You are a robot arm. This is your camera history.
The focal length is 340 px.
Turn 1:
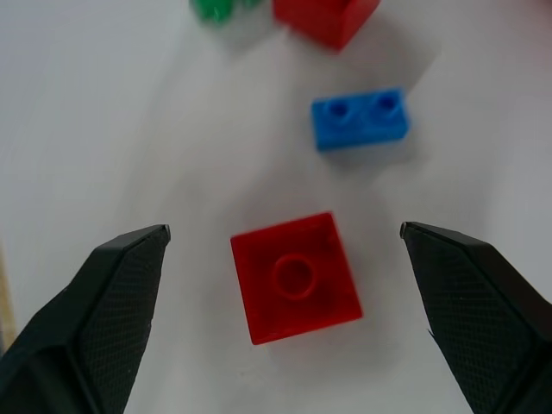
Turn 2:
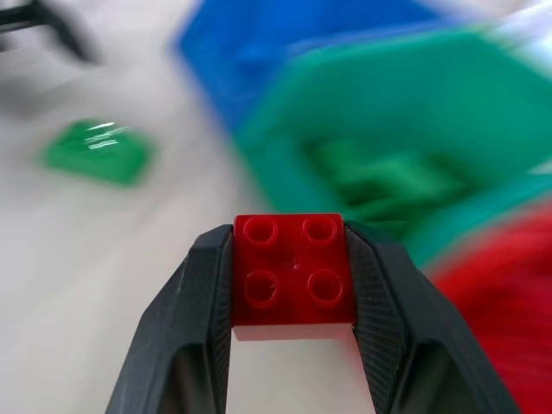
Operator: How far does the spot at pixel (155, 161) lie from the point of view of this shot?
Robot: 234 millimeters
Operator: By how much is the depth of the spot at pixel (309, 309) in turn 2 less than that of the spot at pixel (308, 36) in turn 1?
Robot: 85 millimeters
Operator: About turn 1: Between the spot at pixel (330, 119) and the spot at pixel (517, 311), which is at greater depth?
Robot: the spot at pixel (330, 119)
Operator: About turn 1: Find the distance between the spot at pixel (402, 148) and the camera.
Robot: 141 millimeters
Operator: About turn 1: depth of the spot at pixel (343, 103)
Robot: 144 millimeters
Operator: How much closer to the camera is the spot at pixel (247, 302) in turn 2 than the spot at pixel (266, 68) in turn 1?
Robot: 83 millimeters
